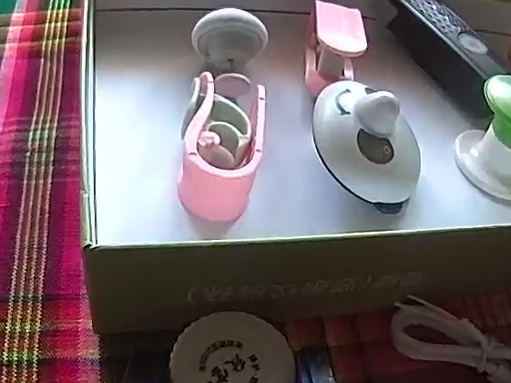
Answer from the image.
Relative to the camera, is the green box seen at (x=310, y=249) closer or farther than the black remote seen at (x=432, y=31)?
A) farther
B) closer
B
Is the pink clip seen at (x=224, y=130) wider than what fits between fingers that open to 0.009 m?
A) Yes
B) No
A
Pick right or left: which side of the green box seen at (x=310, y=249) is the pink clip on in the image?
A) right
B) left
B
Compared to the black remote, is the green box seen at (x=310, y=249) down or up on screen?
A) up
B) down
B
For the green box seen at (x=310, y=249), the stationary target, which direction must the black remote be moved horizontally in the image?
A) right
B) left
B
